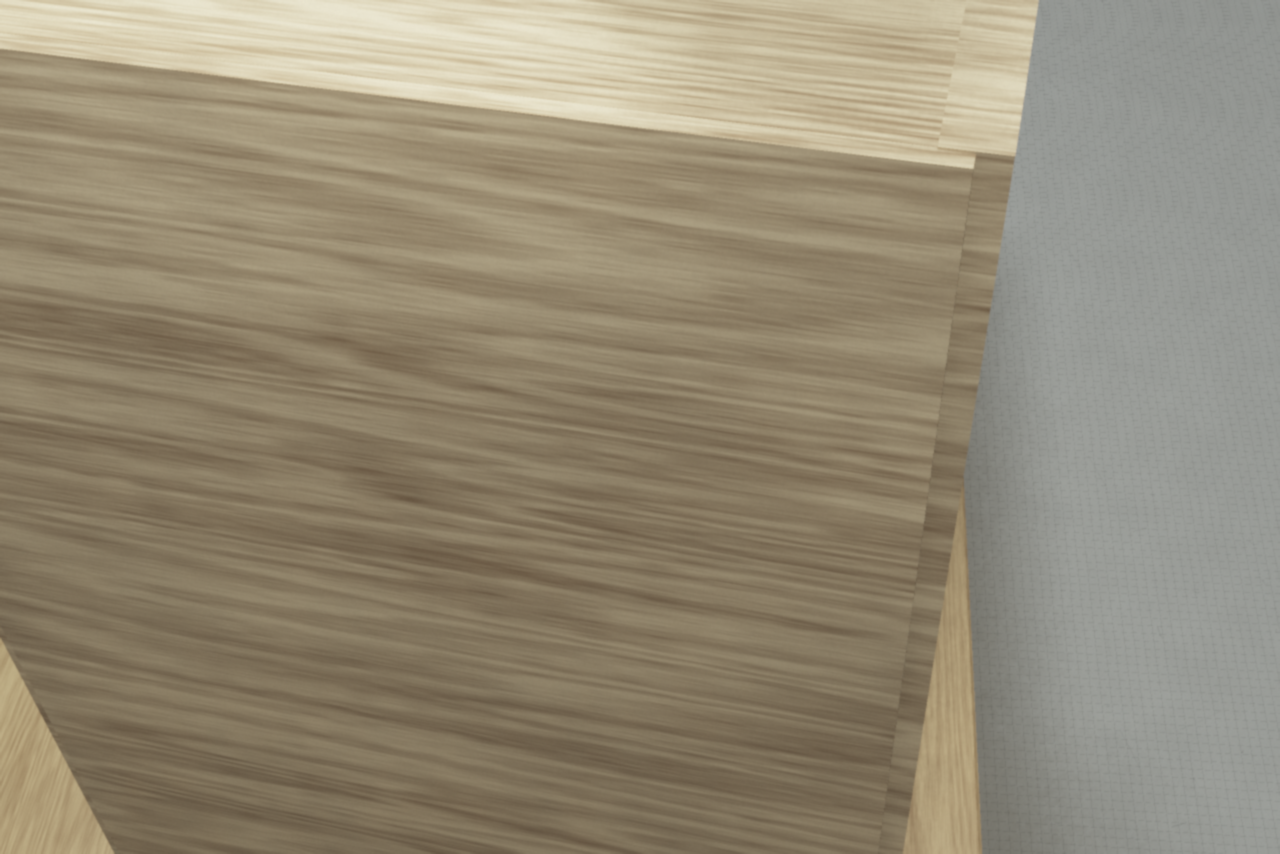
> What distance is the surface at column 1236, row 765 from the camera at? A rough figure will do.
1.79m.
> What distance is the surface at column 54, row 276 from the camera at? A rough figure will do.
0.33m.
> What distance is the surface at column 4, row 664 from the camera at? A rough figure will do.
1.00m.
